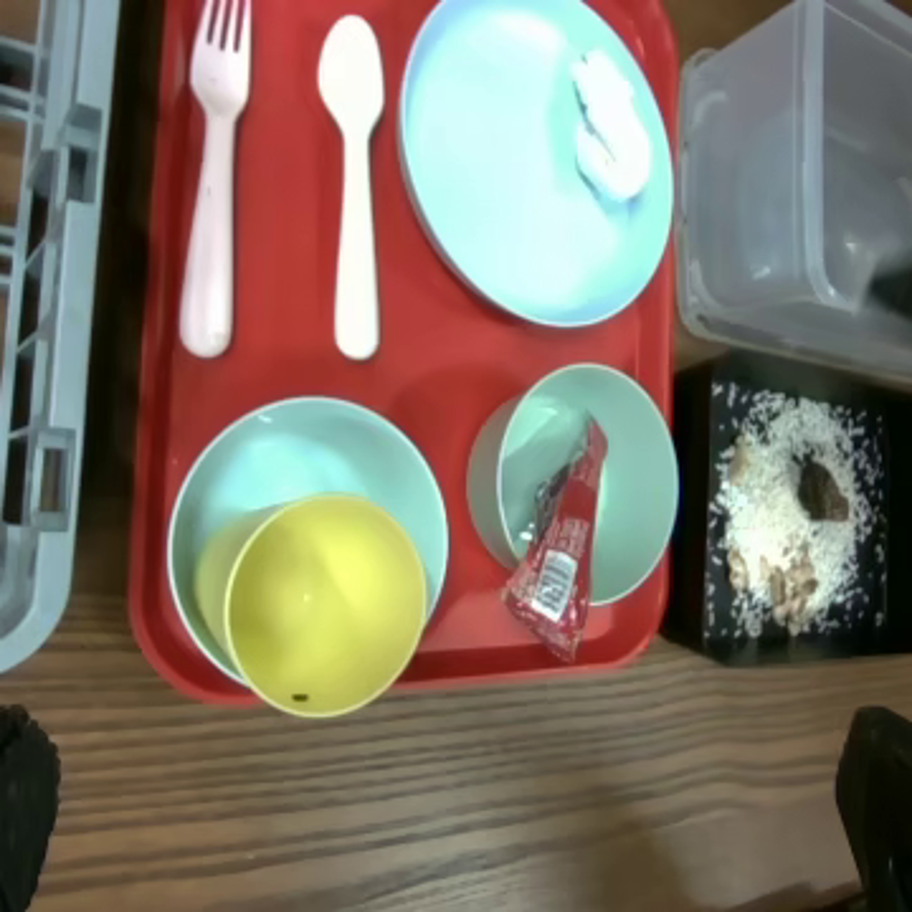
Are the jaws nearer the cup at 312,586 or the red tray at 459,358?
cup

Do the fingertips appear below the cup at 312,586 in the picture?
yes

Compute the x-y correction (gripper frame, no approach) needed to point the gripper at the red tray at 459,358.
0.2 inches to the right, 2.6 inches down

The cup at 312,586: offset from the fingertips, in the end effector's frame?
1.9 inches to the left, 4.0 inches down, 7.0 inches forward

